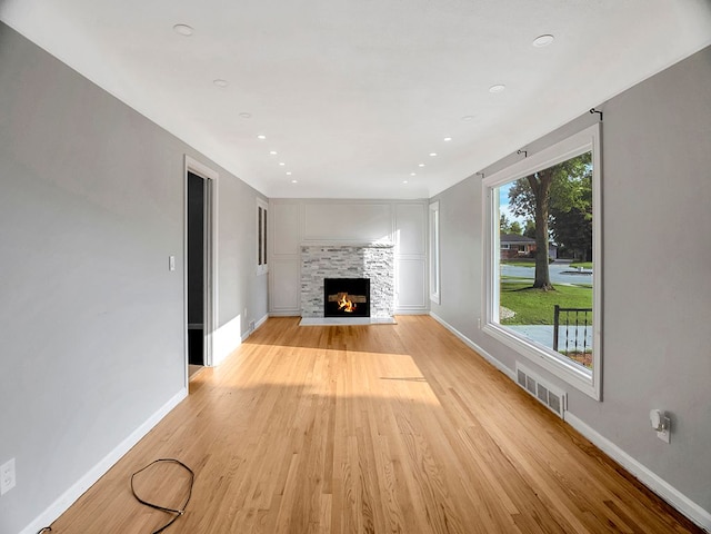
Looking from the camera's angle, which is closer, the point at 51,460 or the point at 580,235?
the point at 51,460

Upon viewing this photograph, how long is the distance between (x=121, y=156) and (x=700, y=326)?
339cm

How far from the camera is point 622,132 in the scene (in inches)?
88.9

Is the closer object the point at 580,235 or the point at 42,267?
the point at 42,267

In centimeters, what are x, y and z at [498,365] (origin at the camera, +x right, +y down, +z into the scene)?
(157, 108, 410)

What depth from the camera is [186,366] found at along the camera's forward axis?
3.40 metres

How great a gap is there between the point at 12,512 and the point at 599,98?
12.6ft

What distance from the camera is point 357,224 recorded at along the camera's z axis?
24.4ft

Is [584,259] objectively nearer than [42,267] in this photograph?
No

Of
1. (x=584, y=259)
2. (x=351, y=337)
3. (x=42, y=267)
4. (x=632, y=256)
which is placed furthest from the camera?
(x=351, y=337)

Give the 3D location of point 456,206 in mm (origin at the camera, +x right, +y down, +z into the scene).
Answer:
(1514, -912, 5609)

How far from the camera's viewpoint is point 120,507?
1922 mm

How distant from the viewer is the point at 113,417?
7.66ft

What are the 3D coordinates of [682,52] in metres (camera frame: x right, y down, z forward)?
(1.60, -1.05, 1.82)

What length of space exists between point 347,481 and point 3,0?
2812 mm

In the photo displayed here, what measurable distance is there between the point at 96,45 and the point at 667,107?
10.2 ft

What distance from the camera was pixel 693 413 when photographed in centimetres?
181

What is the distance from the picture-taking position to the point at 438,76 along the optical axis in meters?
2.53

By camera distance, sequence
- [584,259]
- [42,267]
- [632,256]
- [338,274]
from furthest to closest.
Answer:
[338,274]
[584,259]
[632,256]
[42,267]

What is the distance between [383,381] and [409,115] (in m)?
2.53

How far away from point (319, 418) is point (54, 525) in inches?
63.6

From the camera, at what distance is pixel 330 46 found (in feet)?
7.02

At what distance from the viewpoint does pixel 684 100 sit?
184 cm
